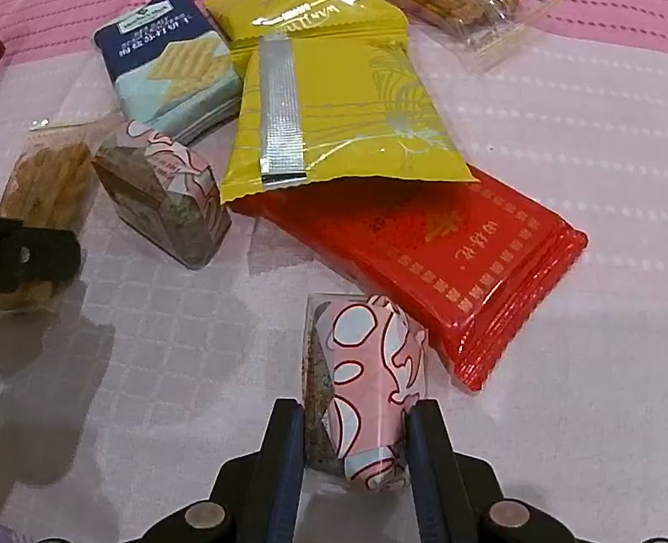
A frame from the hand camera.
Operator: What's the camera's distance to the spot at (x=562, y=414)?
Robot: It's about 13.6 cm away.
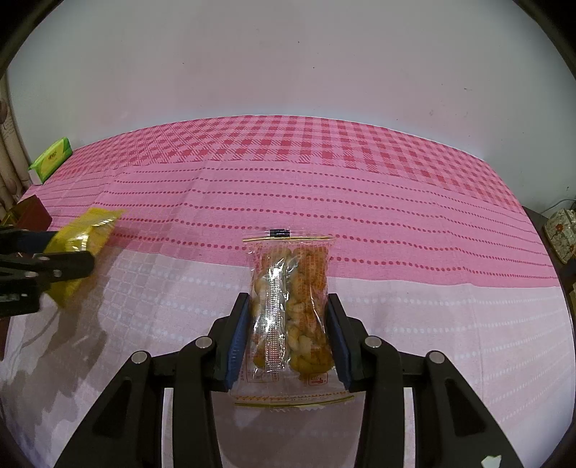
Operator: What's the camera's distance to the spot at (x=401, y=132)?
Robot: It's about 32.1 cm away.
